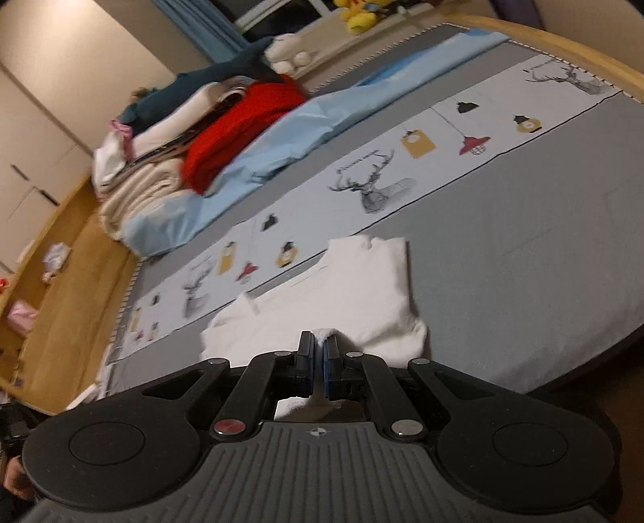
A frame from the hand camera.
the surface at column 164, row 82 distance from viewpoint (centimeters) ... 122.3
the surface at column 102, row 264 distance from viewpoint (centimeters) ... 125.0
the surface at column 512, row 433 distance from viewpoint (centimeters) ... 4.9
the surface at column 481, row 239 distance from viewpoint (centimeters) ... 40.7
the surface at column 285, row 40 distance from viewpoint (centimeters) ... 120.4
the surface at column 470, row 265 distance from viewpoint (centimeters) ... 39.9
the surface at column 366, row 25 distance to camera (centimeters) ... 107.8
